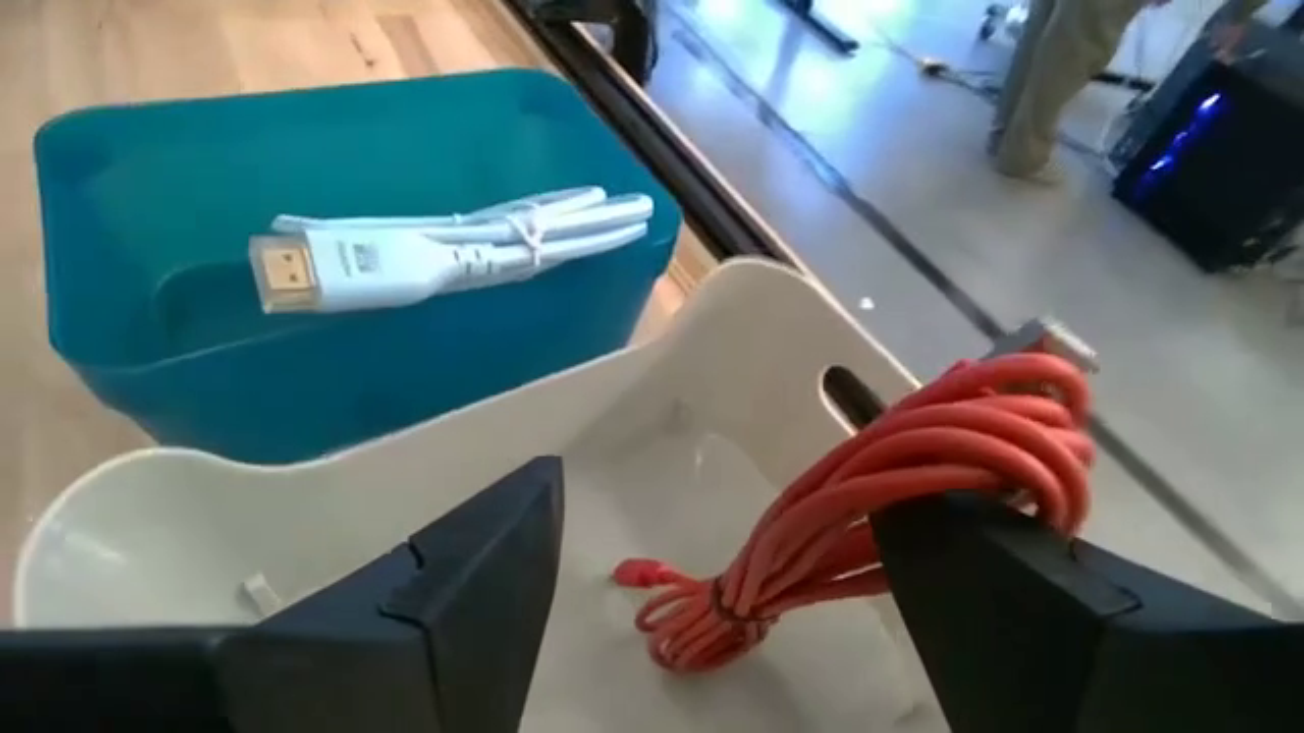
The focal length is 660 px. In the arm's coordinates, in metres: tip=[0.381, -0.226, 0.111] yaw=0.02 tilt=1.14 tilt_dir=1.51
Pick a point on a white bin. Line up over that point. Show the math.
White bin: pixel (689, 420)
Going straight down, the gripper lands at: (638, 704)
Offset right in the picture: about 0.013 m
Offset up in the picture: about 0.088 m
Picture right, in the arm's axes = (cos(yaw), sin(yaw)) = (cos(0.02), sin(0.02)) = (1.000, 0.020)
Picture up, in the arm's axes = (-sin(yaw), cos(yaw)) = (-0.020, 1.000)
Move = offset right * picture right + offset up * picture up = 0.013 * (1.000, 0.020) + 0.088 * (-0.020, 1.000) = (0.011, 0.088) m
New position = tip + move = (0.381, -0.226) + (0.011, 0.088) = (0.392, -0.138) m
Length of the move = sqrt(0.011^2 + 0.088^2) = 0.089 m
Lined up before moving (within 0.02 m)? 0.089 >= 0.02, so no
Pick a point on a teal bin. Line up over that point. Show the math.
Teal bin: pixel (170, 176)
Going straight down, the gripper lands at: (638, 704)
Offset right in the picture: about -0.183 m
Offset up in the picture: about 0.152 m
Picture right, in the arm's axes = (cos(yaw), sin(yaw)) = (cos(0.02), sin(0.02)) = (1.000, 0.020)
Picture up, in the arm's axes = (-sin(yaw), cos(yaw)) = (-0.020, 1.000)
Move = offset right * picture right + offset up * picture up = -0.183 * (1.000, 0.020) + 0.152 * (-0.020, 1.000) = (-0.186, 0.148) m
New position = tip + move = (0.381, -0.226) + (-0.186, 0.148) = (0.195, -0.078) m
Length of the move = sqrt((-0.186)^2 + 0.148^2) = 0.238 m
Lined up before moving (within 0.02 m)? 0.238 >= 0.02, so no
